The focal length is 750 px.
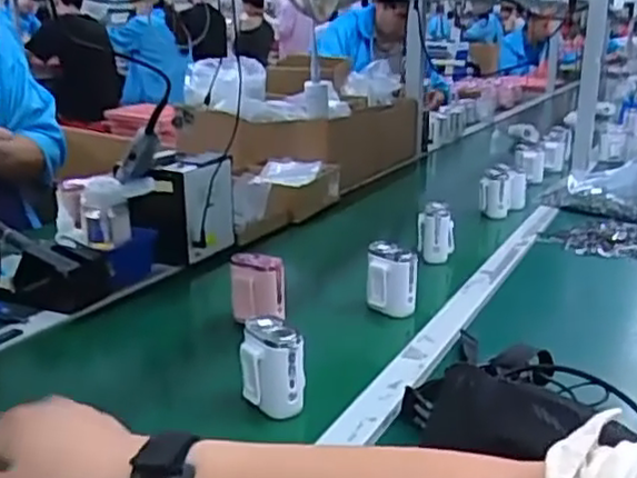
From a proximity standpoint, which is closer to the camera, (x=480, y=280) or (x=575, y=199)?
(x=480, y=280)

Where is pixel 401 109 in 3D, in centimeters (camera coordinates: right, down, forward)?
(20.4, -31.4, 182.9)

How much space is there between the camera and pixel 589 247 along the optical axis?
1.222 meters

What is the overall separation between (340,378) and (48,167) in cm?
83.4

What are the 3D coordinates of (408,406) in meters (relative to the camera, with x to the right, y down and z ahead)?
(0.085, 0.158, 0.697)

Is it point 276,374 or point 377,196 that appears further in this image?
point 377,196

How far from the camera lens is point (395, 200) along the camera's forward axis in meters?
1.615

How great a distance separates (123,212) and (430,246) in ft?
1.511

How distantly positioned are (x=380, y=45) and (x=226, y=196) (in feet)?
5.631

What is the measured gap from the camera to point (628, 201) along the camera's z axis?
140.8 centimetres

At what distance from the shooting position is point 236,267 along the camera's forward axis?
2.917ft

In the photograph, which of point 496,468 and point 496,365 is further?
point 496,365

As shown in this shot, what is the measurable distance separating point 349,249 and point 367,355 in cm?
57.0

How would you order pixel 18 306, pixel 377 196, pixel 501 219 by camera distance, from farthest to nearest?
pixel 377 196 > pixel 501 219 > pixel 18 306

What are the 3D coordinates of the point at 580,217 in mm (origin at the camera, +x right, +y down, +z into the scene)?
(500, -41, 1407)

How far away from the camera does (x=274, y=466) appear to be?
0.410 metres

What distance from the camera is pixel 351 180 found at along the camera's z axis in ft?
6.016

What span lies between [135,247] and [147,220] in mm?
43

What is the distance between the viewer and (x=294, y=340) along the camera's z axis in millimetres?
690

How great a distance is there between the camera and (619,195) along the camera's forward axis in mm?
1438

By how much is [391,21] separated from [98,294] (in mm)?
1877

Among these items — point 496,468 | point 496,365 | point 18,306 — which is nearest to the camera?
point 496,468

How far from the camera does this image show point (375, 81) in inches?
74.06
